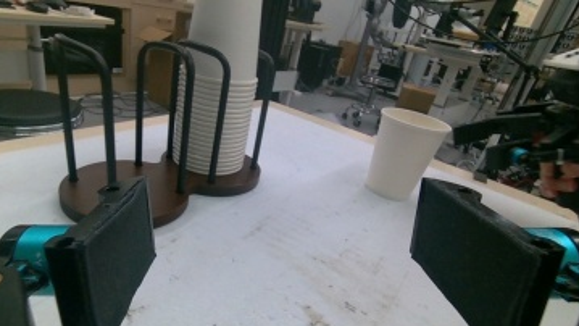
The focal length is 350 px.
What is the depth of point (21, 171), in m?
0.322
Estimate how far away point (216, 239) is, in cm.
28.2
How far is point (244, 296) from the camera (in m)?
0.234
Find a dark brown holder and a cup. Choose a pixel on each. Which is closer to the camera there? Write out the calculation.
Dark brown holder: at (174, 183), depth: about 33.0 cm
Cup: at (412, 133), depth: about 36.5 cm
Compare the depths: 33.0 < 36.5
Closer to the camera: dark brown holder
